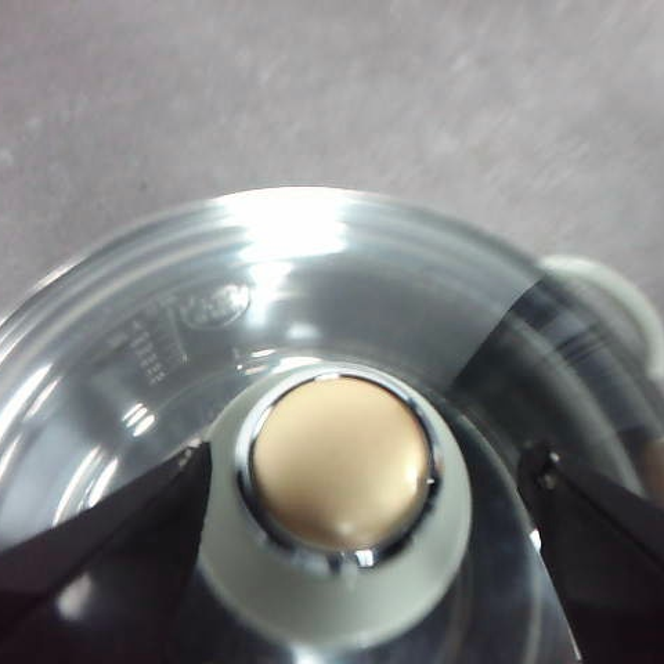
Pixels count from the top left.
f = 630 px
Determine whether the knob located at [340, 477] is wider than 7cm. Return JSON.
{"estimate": false}
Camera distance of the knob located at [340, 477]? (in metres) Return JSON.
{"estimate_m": 0.137}
